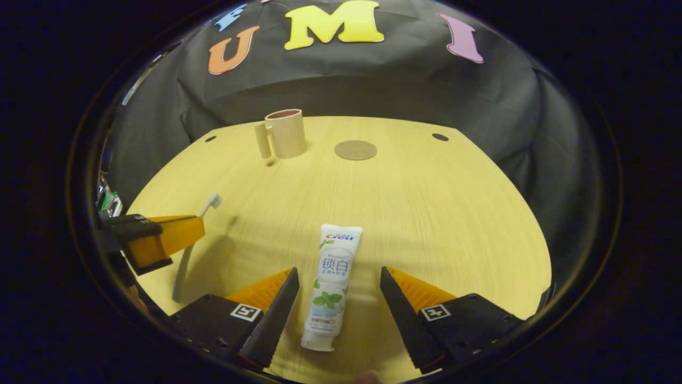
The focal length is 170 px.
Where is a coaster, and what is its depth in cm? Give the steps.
Pixel: (354, 150)
Edge pixels: (334, 150), (376, 150)
Size in the image = 376 − 334 = 42 px
Actual size ≈ 8.9 cm
Distance from the camera = focal length × actual size / size in the image = 170 × 8.9 / 42 = 36.0 cm
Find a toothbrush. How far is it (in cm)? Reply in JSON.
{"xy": [214, 201], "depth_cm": 17.6}
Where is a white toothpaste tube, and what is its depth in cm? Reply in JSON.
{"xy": [339, 239], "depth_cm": 18.2}
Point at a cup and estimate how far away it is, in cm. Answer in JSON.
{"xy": [283, 126], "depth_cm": 27.6}
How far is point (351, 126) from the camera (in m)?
0.461
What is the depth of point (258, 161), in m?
0.327
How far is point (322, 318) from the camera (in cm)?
11.0
